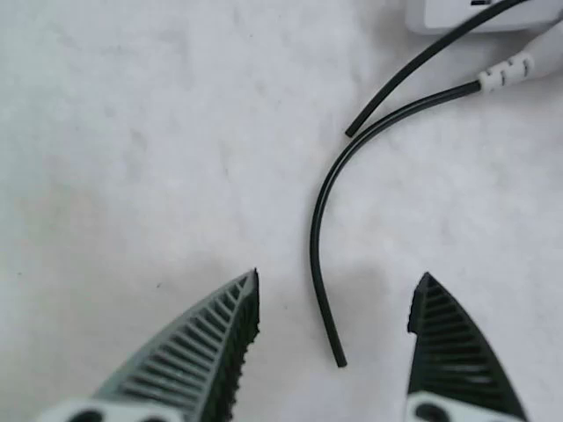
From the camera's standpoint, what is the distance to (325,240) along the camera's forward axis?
13.9 cm

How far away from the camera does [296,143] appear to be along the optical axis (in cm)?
14.6

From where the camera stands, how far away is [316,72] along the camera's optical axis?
0.150 meters

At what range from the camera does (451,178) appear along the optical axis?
13.7 centimetres

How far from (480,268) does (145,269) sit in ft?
0.380

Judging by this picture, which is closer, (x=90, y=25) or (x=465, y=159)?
(x=465, y=159)

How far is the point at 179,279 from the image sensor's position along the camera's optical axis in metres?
0.143

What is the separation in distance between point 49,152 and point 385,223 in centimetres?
13.3

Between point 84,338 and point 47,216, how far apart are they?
0.160ft

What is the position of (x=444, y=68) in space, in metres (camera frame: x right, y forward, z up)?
(0.058, 0.144, 0.051)

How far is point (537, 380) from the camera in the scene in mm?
123

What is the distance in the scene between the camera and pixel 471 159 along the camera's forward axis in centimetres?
13.7

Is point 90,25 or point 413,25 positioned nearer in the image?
point 413,25

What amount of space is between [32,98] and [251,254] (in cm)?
11.3

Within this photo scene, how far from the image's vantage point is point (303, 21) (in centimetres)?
15.4

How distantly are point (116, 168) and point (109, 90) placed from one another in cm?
3.3

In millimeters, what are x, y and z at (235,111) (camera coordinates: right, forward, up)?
(-18, 151, 38)

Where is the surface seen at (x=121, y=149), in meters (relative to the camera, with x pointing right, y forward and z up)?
(-0.062, 0.155, 0.024)

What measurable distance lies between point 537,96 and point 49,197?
0.183 metres

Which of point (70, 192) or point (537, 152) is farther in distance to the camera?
point (70, 192)

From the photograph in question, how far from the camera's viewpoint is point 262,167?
14.6 cm
